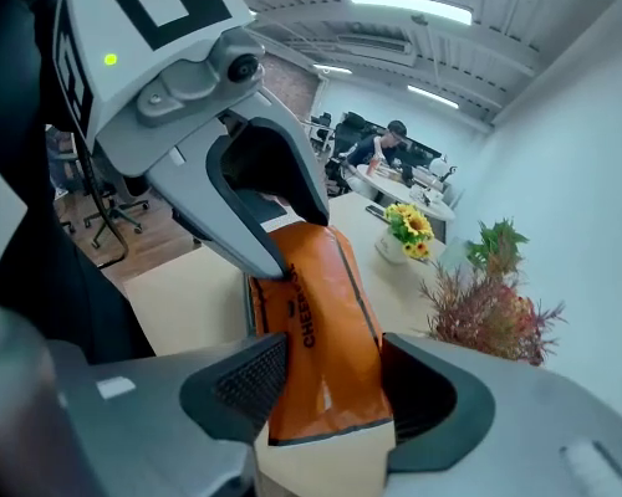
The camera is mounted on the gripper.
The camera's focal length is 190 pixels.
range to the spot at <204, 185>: 86 mm
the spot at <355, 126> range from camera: 2022 mm
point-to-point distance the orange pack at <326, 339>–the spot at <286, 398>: 40 mm
